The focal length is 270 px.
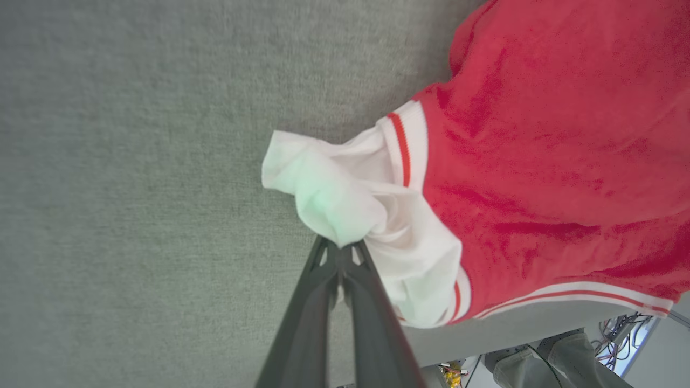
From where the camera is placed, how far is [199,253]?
0.400 ft

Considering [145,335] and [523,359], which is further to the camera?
[523,359]

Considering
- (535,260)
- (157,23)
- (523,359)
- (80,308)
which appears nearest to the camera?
(157,23)

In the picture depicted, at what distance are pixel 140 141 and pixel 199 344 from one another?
11.5 centimetres

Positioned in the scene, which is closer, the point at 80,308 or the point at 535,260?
the point at 80,308

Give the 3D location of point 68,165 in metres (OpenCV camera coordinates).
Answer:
(-0.109, -0.008, 0.098)

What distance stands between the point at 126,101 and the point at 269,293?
0.360 feet

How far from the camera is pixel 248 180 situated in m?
0.12

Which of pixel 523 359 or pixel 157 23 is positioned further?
pixel 523 359

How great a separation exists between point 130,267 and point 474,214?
6.75 inches

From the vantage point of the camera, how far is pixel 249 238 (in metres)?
0.12

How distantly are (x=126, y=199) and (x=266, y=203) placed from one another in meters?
0.06

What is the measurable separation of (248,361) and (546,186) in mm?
199

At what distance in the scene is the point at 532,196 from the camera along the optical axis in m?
0.14

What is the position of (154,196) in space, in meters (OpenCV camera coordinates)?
(-0.079, 0.004, 0.108)

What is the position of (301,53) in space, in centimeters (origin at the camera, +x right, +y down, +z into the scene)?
(-1.7, -5.3, 10.3)

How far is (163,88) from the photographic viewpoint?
9.6 cm

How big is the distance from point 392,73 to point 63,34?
0.403 feet

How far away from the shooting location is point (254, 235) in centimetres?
12.5

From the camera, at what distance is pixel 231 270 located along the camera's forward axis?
0.13m

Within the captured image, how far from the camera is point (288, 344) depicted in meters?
0.06

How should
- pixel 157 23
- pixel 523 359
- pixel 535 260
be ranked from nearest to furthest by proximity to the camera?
pixel 157 23
pixel 535 260
pixel 523 359

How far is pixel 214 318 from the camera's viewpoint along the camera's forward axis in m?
0.14
